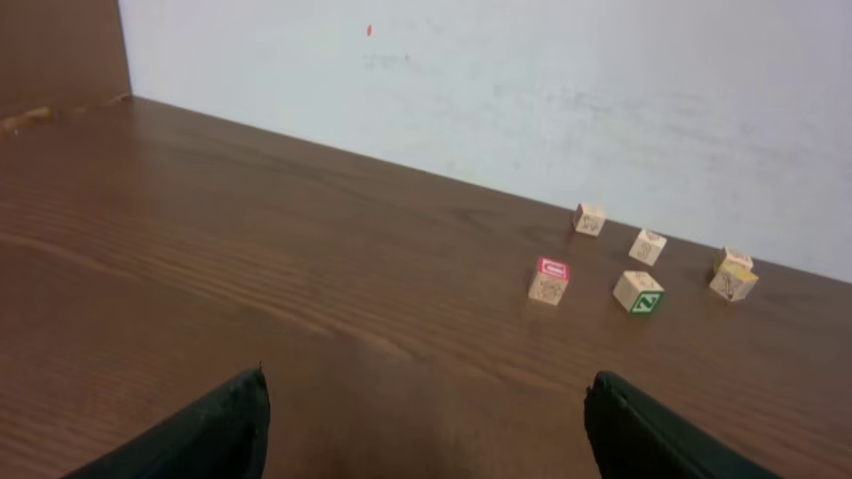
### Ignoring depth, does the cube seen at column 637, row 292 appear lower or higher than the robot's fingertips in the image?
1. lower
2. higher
2.

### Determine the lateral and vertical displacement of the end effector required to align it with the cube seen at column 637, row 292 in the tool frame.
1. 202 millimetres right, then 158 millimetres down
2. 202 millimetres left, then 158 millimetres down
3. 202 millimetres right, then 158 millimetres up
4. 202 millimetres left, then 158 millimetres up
1.

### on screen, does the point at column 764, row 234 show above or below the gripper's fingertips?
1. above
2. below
1.

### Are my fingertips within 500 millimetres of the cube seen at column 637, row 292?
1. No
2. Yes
2.

